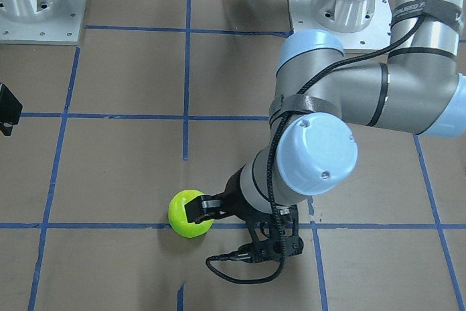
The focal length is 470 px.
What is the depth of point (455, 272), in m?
0.831
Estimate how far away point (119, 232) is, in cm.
83.8
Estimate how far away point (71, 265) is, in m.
0.806
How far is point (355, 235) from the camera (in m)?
0.862
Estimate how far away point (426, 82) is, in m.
0.510
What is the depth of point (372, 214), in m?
0.882
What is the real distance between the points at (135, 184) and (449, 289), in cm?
59.8
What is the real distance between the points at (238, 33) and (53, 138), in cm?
48.1
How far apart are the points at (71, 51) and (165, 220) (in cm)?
46.0
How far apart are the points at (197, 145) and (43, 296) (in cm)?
39.2
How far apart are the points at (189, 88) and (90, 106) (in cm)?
21.4
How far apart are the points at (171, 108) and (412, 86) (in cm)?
56.8
